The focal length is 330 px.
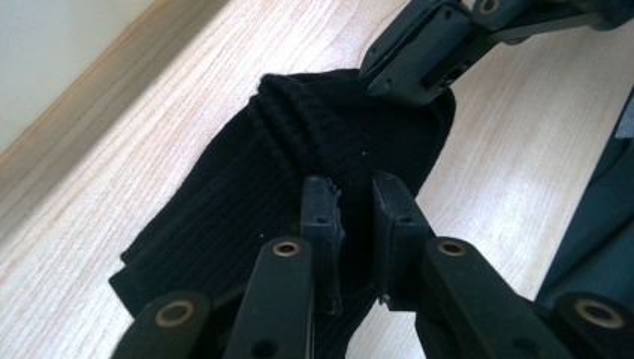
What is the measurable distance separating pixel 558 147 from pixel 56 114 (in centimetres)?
22.7

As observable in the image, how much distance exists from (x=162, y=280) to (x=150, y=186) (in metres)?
0.05

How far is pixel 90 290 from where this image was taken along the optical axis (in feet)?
0.40

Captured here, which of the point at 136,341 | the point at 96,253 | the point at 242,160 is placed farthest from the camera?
the point at 96,253

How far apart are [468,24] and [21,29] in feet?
0.44

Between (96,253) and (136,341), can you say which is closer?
(136,341)

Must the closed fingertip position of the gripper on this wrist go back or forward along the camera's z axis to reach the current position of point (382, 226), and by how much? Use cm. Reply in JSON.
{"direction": "back", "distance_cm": 3.0}

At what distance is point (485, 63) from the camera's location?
16.1cm

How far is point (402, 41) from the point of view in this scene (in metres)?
0.11

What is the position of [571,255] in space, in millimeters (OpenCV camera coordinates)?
(159, 47, 200)

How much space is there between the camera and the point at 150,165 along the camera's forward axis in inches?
5.19

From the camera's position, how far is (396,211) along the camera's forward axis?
7.9 centimetres

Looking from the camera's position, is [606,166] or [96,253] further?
[606,166]

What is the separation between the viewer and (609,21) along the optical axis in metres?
0.08

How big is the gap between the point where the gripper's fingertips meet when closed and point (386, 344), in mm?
65

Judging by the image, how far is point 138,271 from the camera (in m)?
0.09

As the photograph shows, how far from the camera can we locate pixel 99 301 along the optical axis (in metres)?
0.12

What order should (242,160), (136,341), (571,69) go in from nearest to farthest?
(136,341)
(242,160)
(571,69)

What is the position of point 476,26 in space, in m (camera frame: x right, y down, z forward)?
(0.046, -0.045, 0.094)

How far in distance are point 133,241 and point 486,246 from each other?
0.484 ft

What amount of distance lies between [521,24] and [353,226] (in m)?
0.07

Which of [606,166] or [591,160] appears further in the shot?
[606,166]

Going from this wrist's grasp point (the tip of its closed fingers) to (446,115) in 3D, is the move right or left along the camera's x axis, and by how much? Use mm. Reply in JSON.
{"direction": "right", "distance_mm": 44}

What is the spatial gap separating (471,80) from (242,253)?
136 mm

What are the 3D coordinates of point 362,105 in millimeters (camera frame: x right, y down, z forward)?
(16, -26, 114)

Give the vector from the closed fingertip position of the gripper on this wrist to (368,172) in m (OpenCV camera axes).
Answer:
(0.006, -0.010, -0.016)

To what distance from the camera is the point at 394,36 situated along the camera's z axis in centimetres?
11.3
